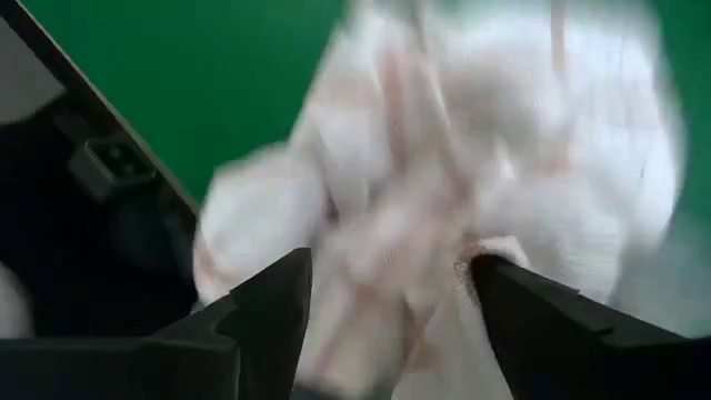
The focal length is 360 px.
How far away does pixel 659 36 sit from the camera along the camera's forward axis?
22.9 cm

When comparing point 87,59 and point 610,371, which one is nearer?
point 610,371

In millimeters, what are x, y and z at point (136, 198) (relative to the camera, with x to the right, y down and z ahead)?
(-187, -2, 303)

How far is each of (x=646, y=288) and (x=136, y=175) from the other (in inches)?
15.96

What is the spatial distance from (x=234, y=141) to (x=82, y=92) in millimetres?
155

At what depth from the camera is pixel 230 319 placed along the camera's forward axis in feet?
0.210

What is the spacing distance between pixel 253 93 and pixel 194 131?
66mm

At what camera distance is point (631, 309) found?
26.3cm

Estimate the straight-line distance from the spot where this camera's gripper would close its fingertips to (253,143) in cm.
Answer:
23.0

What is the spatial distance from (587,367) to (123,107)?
38.3 centimetres

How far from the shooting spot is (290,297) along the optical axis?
82 millimetres

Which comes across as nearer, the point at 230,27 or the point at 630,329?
the point at 630,329

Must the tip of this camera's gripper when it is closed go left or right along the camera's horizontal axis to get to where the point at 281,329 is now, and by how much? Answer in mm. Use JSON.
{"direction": "left", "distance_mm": 27}

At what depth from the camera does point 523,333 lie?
78 millimetres

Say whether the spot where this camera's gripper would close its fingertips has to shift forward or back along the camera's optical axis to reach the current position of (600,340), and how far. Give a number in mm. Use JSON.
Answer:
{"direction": "back", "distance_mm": 51}

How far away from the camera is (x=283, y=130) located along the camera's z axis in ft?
0.978

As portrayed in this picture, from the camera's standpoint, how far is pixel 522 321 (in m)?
0.079

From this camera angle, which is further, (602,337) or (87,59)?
(87,59)

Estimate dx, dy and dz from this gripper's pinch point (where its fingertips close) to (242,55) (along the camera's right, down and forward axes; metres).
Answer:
(-0.105, -0.137, 0.184)

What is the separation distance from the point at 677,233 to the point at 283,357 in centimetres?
29.0

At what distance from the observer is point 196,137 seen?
0.317 m

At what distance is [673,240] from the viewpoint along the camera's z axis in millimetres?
249

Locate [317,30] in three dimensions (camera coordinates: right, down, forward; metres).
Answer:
(-0.032, -0.130, 0.277)

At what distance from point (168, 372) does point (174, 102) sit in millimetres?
326

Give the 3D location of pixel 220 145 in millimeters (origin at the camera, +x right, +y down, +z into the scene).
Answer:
(-120, -49, 313)

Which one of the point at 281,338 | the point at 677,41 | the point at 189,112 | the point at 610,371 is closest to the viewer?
the point at 610,371

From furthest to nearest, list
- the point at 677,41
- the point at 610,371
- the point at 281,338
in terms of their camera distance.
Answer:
1. the point at 677,41
2. the point at 281,338
3. the point at 610,371
